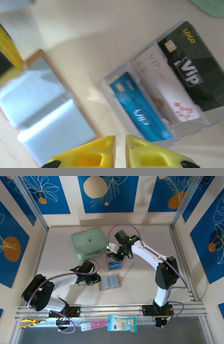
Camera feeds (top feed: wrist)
Q1. Which one's nearer, the point at <204, 38> or the black credit card at <198, 67>? Use a full sentence.
A1. Looking at the point at <204, 38> and the black credit card at <198, 67>, what sits nearer the lens is the black credit card at <198, 67>.

Q2. Less than 80 mm from the camera: is that where the blue credit card at <139, 113> is?
A2. no

Q3. At what distance from the camera does the white card at <169, 91> appear in millimeters? Use a full sentence.
A3. The distance from the camera to the white card at <169, 91> is 167 mm.

Q4. What's the distance to the point at <147, 1> from the camera position in millimeters? Use a full sentence.
A4. The distance between the camera and the point at <147, 1> comes out to 216 mm.

Q5. Depth to the point at <18, 78>, please. Use millimeters. Use a full sentence.
A5. The estimated depth of the point at <18, 78> from the camera is 239 mm.

